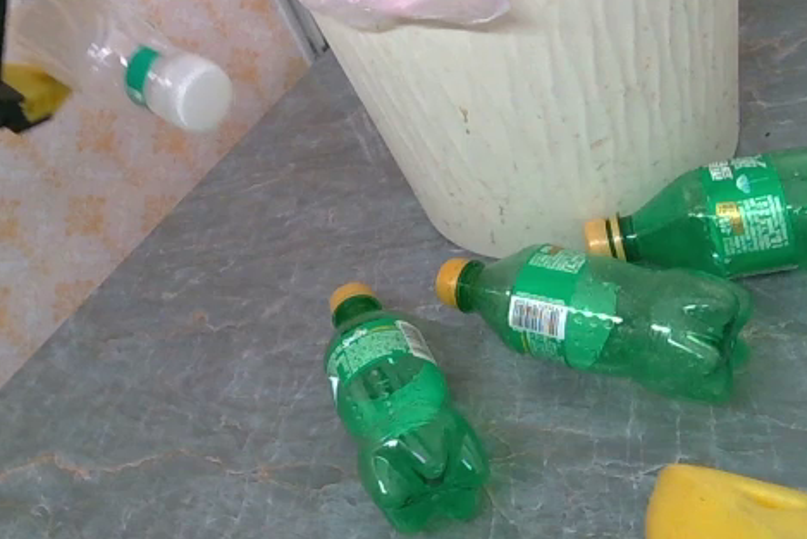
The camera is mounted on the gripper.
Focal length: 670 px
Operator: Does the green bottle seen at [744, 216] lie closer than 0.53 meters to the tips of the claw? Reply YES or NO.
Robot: YES
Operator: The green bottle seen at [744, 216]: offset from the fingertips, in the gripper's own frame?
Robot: 0.211 meters to the right / 0.058 meters down / 0.230 meters forward
